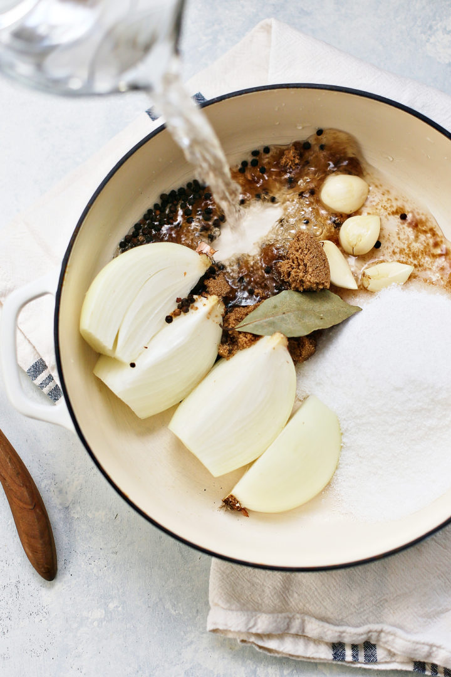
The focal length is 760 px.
The segment joining the spot at x=407, y=379 and the bay leaf at x=297, y=313 has a length of 7cm.
Of the spot at x=228, y=14 and the bay leaf at x=297, y=313, the one with the larger depth is the spot at x=228, y=14.
Relative to the camera, the spot at x=393, y=424 sits at a depth of 45cm.
Seen from the camera, the spot at x=294, y=205 lies at a depth of 49cm.
